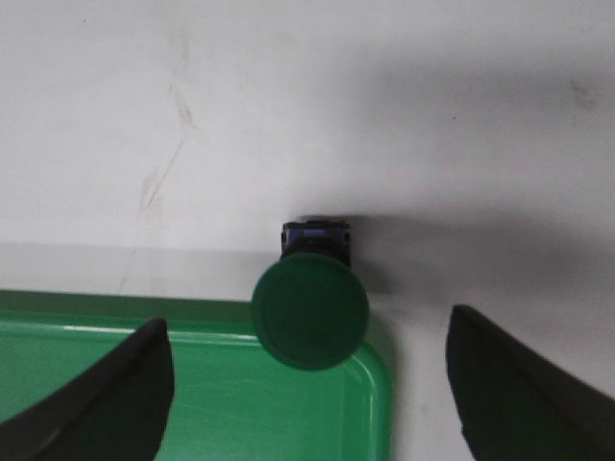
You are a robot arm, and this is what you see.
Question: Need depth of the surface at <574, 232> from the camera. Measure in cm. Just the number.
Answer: 22.1

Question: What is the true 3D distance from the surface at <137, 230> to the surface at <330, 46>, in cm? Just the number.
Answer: 12.6

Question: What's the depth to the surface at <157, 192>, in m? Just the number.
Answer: 0.230

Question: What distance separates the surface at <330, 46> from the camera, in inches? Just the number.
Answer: 8.5

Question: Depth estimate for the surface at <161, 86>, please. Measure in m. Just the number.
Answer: 0.223

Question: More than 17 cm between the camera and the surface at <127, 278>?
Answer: Yes

